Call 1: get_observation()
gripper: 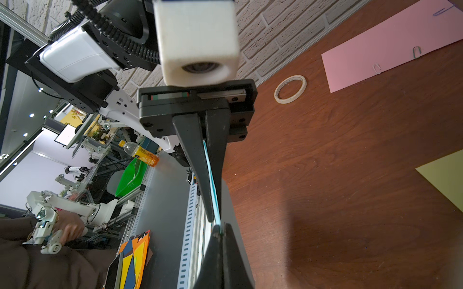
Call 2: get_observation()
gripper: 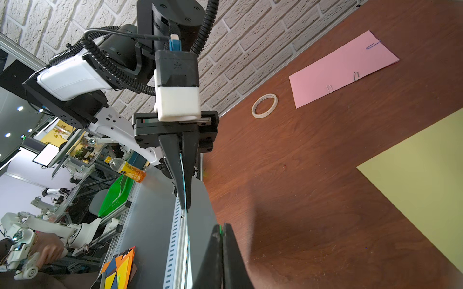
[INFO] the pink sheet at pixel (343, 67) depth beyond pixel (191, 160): 21.4 cm
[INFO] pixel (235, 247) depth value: 7.5 cm
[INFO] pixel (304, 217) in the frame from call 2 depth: 29.4 cm
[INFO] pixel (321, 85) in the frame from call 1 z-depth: 40.2 cm
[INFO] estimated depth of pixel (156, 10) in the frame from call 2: 18.6 cm
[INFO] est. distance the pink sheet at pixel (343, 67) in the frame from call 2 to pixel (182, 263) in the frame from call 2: 62.3 cm
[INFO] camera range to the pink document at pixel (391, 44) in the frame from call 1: 33.3 cm
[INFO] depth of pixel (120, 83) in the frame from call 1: 68.9 cm
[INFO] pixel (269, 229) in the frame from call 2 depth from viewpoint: 32.2 cm
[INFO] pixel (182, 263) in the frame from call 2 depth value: 41.9 cm
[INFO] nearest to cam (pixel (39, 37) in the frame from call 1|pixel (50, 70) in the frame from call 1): pixel (50, 70) in the frame from call 1
